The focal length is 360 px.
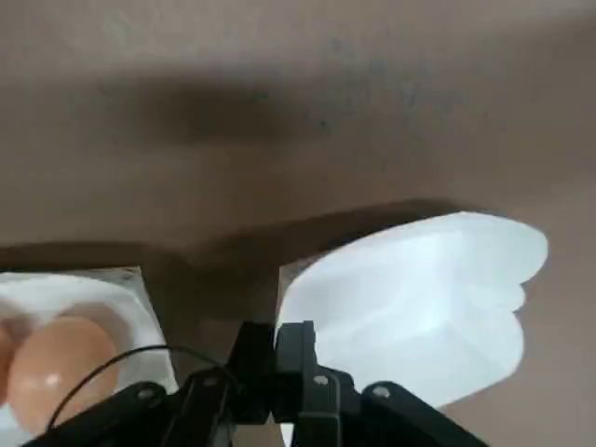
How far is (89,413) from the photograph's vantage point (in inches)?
3.52

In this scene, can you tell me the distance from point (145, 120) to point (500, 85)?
6.85 inches

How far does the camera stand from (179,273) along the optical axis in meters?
0.184

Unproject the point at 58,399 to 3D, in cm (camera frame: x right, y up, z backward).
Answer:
(-10.4, -7.4, -15.3)

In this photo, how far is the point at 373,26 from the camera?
160 millimetres

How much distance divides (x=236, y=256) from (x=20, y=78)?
4.55 inches

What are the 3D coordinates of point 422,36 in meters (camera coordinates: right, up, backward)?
(0.056, 0.089, -0.166)

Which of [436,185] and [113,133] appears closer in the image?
[113,133]

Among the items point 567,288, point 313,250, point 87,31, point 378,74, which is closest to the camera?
point 87,31

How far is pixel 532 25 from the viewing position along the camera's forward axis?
175 mm

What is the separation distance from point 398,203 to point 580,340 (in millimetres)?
207

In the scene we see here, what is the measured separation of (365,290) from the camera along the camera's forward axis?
20.5cm

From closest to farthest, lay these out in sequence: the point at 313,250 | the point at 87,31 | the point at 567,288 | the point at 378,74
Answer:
the point at 87,31
the point at 378,74
the point at 313,250
the point at 567,288

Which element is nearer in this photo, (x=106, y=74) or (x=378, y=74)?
(x=106, y=74)

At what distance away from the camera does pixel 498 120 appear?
191 millimetres

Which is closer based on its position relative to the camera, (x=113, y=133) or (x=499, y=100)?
(x=113, y=133)

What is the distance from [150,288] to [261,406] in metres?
0.097

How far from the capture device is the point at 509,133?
0.195 metres

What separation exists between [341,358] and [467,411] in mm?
138

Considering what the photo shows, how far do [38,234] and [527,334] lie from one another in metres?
0.310

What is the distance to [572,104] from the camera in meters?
0.197

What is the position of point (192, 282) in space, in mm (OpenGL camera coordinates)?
(-56, -29, -187)

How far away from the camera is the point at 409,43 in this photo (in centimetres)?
16.6
